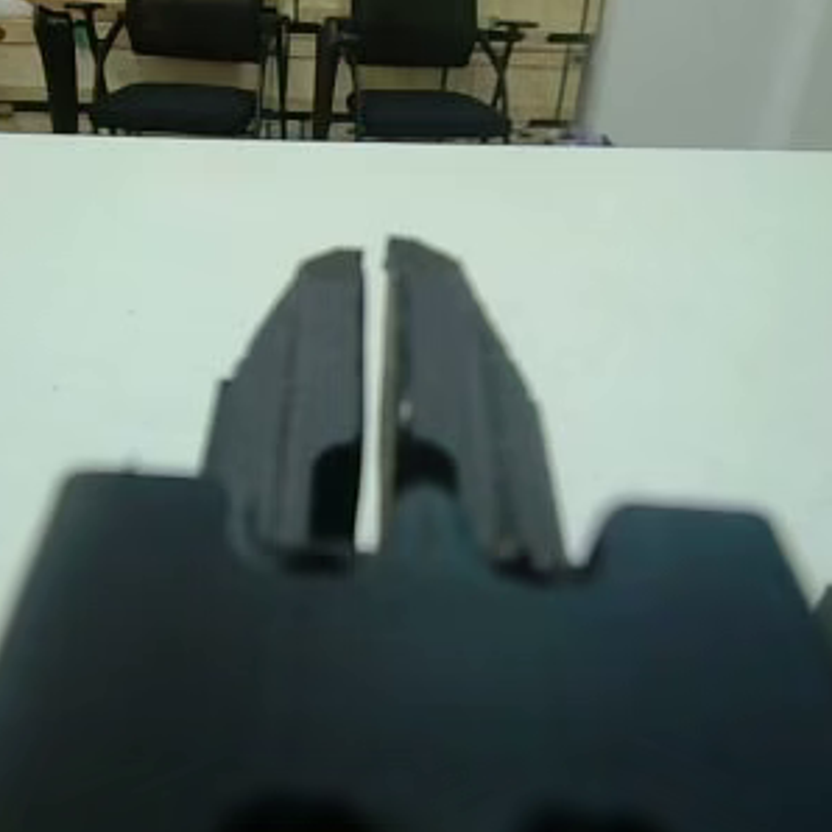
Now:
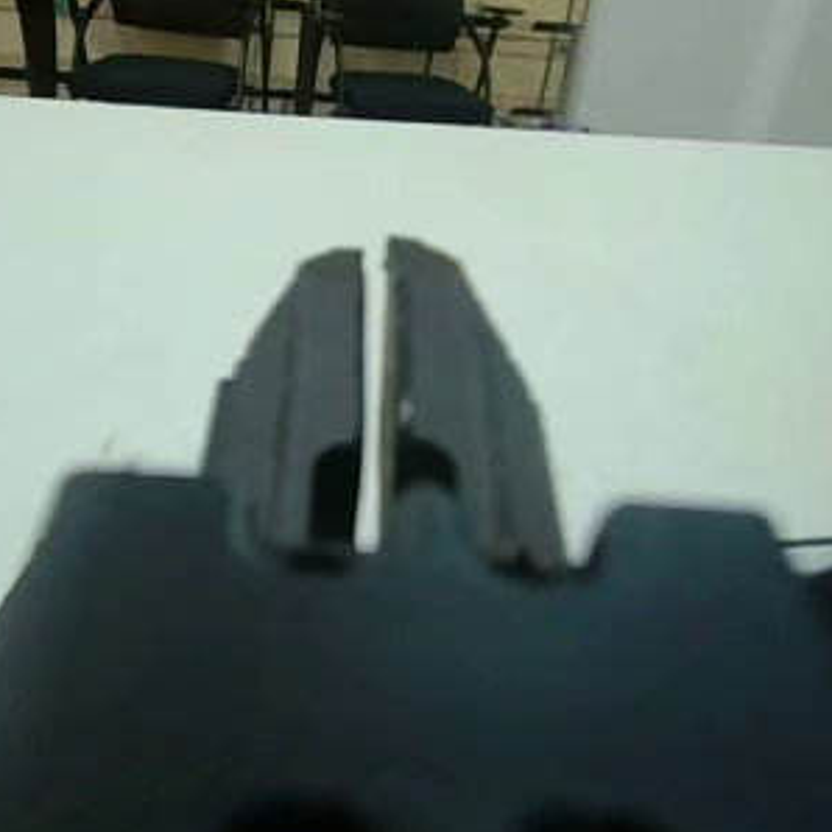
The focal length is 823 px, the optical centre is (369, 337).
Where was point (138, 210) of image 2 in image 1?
[180, 244]
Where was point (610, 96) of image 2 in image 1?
[626, 105]
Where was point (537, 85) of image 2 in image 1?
[553, 96]
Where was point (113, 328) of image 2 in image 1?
[168, 367]
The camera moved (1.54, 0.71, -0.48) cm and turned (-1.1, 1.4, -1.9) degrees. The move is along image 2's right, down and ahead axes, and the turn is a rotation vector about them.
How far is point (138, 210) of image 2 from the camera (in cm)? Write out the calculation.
Match in image 1: (180, 244)
Lens distortion: small
With the camera's turn undone = (180, 244) rotated by (1.1, -1.4, 1.9) degrees = (162, 221)
Disparity in x = 162 − 138 = 24 px
Pixels from centre = 162 − 369 = -207 px
Depth = (focal length × move right − pixels from centre × move ahead) / disparity = (823 × 1.54 − (-207) × (-0.48)) / 24 = (1267.42 − 99.36) / 24 = 1168.06 / 24 = 48.7 cm
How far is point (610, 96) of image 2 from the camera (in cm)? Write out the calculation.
Match in image 1: (626, 105)
Lens distortion: small
With the camera's turn undone = (626, 105) rotated by (1.1, -1.4, 1.9) degrees = (613, 98)
Disparity in x = 613 − 610 = 3 px, too small to triangulate
Depth ≈ 279.8 cm
